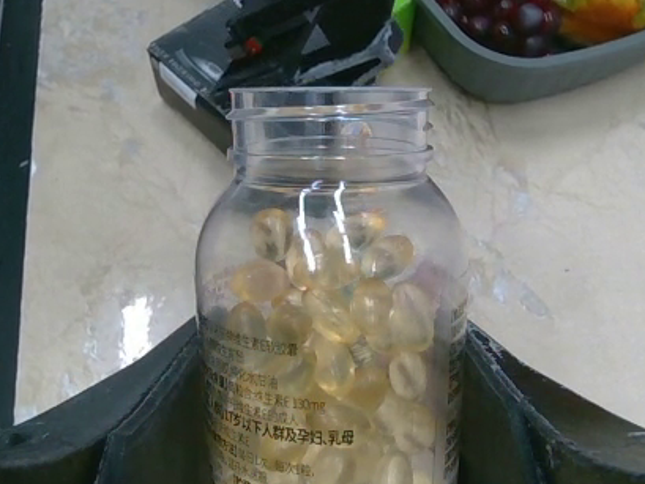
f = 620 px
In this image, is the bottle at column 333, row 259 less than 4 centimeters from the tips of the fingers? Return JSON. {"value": false}
